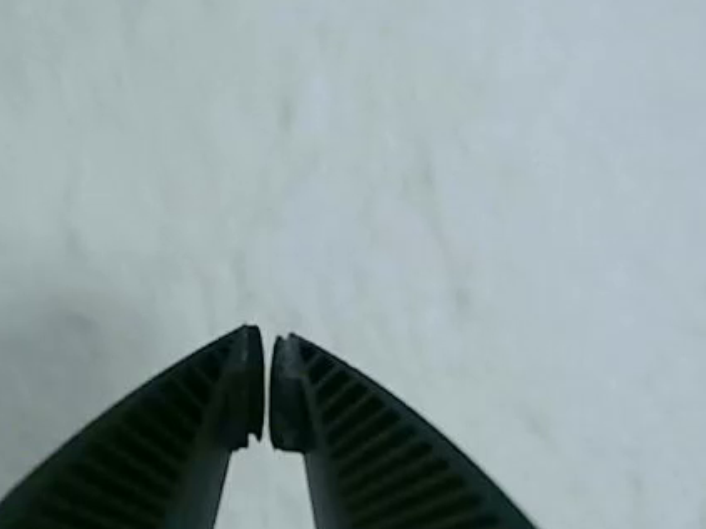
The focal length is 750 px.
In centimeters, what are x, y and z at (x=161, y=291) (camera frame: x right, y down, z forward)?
(-5.0, 0.7, 19.5)

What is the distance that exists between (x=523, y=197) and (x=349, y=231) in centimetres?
4.9

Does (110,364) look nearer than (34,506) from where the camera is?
No

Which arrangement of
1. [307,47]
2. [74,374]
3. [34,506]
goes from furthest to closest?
1. [307,47]
2. [74,374]
3. [34,506]

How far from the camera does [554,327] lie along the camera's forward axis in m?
0.20

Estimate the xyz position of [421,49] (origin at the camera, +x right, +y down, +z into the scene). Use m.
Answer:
(0.019, -0.061, 0.216)

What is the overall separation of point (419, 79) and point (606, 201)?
6.2 centimetres

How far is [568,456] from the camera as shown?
0.648 feet

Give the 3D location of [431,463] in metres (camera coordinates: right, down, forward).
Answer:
(0.010, 0.026, 0.101)

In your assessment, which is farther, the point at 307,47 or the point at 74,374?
the point at 307,47

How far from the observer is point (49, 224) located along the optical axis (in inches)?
7.69

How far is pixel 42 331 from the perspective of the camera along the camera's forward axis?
190 mm

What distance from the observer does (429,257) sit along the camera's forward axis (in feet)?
0.67

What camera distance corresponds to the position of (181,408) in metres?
0.11

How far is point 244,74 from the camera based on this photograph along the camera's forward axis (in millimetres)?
209

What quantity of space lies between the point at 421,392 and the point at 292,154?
0.239 feet

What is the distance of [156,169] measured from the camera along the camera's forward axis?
0.660ft

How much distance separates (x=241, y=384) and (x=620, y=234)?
0.421 feet

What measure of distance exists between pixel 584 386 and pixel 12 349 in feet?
0.49

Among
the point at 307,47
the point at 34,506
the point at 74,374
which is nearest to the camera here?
the point at 34,506

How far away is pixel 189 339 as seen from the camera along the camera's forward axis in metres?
0.19

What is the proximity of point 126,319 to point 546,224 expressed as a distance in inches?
4.56
